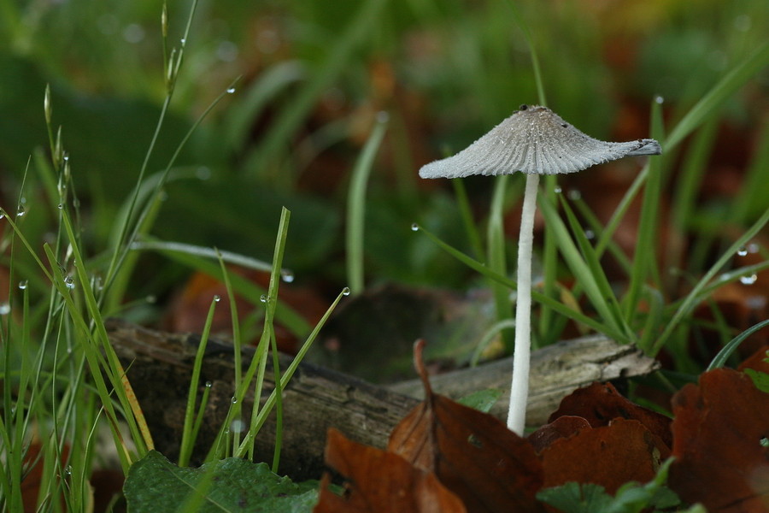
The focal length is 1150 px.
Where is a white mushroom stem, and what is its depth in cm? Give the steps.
Location: (523, 311)
Edge pixels: (518, 434), (533, 173)
Span in pixels = √((533 − 518)² + (434 − 173)²) = 261 px
Actual span ≈ 5.4 cm
Depth = focal length × actual span / span in pixels = 1150 × 5.4 / 261 = 23.8 cm
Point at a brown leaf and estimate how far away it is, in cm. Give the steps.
Location: (605, 456)
Edge pixels: (543, 464), (666, 447)
Span in pixels = √((666 − 543)² + (464 − 447)²) = 124 px
Actual span ≈ 2.5 cm
Depth = focal length × actual span / span in pixels = 1150 × 2.5 / 124 = 23.2 cm
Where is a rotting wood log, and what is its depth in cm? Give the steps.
Location: (333, 392)
Edge pixels: (137, 397), (654, 367)
Span in pixels = √((654 − 137)² + (397 − 367)²) = 518 px
Actual span ≈ 12.6 cm
Depth = focal length × actual span / span in pixels = 1150 × 12.6 / 518 = 28.0 cm
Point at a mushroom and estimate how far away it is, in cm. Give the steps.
Location: (532, 156)
Edge pixels: (509, 426), (542, 108)
Span in pixels = √((542 − 509)² + (426 − 108)²) = 320 px
Actual span ≈ 6.5 cm
Depth = focal length × actual span / span in pixels = 1150 × 6.5 / 320 = 23.4 cm
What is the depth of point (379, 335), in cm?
34.8
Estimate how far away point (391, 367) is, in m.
0.34
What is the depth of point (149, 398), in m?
0.29
